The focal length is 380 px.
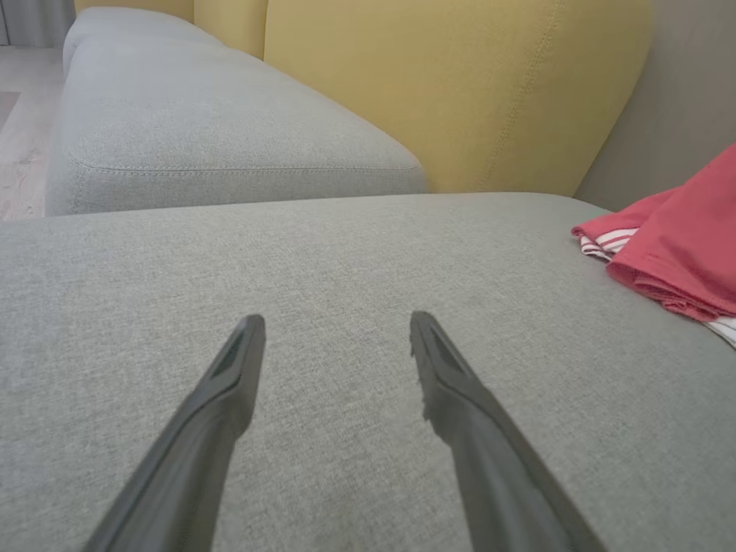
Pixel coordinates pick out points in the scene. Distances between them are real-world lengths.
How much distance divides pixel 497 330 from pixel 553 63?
1.739ft

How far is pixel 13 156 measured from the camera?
1.05 m

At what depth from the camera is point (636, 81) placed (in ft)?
2.27

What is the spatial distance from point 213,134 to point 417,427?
1.593ft

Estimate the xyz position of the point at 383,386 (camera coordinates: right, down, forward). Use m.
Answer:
(0.007, 0.049, 0.165)

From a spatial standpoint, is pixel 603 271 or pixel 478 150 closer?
pixel 603 271

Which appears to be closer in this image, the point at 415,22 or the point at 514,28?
the point at 514,28

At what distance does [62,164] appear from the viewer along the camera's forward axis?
41.5 centimetres

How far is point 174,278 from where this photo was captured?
0.20 metres

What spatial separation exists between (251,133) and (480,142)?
370 millimetres

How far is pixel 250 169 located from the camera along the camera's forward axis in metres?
0.49

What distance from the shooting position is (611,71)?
63.6 centimetres

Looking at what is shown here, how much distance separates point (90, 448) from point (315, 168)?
47.5cm

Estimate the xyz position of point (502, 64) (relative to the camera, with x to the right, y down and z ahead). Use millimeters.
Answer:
(203, -322, 594)

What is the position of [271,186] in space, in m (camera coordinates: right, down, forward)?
(-0.132, -0.121, 0.503)

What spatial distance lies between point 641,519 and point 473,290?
140 mm

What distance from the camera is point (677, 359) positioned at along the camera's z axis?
24.4 cm

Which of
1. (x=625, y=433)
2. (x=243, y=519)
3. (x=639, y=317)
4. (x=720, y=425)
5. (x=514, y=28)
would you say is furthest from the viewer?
(x=514, y=28)

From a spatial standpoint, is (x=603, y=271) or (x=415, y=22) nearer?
(x=603, y=271)

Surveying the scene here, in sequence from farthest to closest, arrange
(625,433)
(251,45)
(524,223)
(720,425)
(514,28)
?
(251,45) → (514,28) → (524,223) → (720,425) → (625,433)

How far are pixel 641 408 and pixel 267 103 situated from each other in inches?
25.88

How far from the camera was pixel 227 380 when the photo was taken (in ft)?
0.25

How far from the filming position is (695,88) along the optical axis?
0.66m
